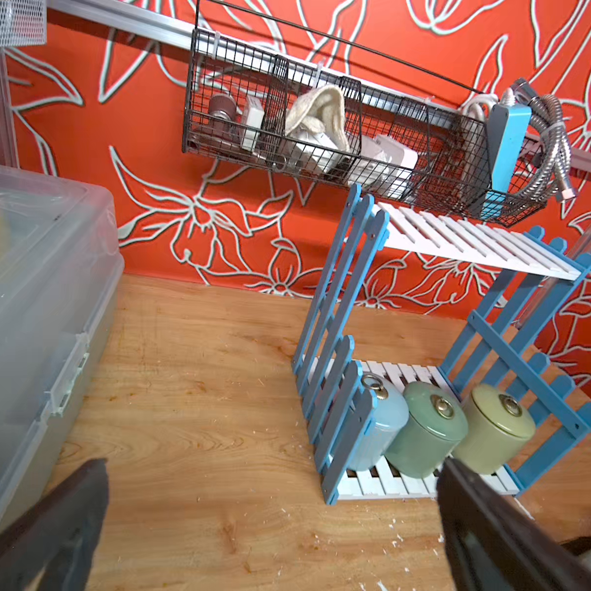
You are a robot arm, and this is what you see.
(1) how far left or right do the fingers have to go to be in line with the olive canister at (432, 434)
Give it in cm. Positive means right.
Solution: 18.8
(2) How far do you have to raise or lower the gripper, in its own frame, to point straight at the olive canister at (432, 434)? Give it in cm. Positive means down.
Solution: 22.6
